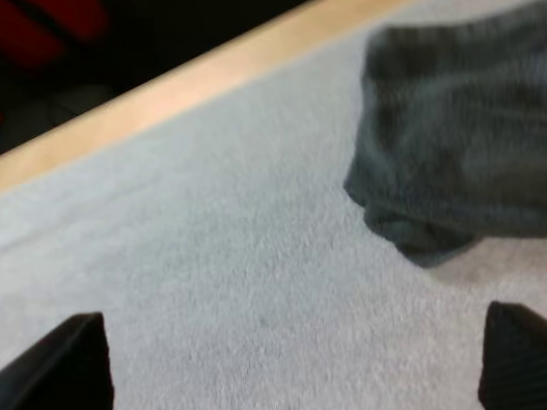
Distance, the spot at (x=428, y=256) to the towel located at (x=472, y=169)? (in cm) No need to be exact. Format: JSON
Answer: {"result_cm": 6}
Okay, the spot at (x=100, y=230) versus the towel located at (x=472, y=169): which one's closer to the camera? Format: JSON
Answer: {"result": "towel located at (x=472, y=169)"}
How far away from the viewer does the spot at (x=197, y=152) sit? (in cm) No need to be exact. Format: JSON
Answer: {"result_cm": 57}
